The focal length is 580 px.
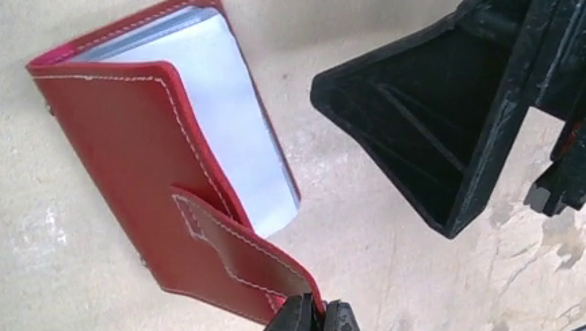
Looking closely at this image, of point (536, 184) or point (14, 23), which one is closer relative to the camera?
point (536, 184)

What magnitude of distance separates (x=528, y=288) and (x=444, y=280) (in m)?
0.07

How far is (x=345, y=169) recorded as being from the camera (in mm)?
281

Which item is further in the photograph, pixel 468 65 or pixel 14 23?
pixel 14 23

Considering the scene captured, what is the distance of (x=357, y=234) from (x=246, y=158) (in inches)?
3.07

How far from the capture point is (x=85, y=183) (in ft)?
0.81

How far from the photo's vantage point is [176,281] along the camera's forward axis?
0.24 metres

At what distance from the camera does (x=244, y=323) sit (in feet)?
0.95

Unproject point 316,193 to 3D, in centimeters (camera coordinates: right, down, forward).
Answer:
(1.2, 1.4, 28.0)

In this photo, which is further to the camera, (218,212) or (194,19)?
(194,19)

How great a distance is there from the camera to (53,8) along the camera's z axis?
0.23m

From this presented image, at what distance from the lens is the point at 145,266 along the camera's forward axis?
0.856 ft

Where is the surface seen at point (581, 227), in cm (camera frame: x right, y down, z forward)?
(17.9, 3.8, 34.2)

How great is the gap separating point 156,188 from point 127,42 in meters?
0.06

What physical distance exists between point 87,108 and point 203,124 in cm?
4.8

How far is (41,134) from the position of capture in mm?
236

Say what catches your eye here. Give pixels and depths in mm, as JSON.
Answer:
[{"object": "credit cards", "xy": [236, 115], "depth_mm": 243}, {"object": "cover", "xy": [127, 142], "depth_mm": 195}]

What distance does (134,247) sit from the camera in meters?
0.26
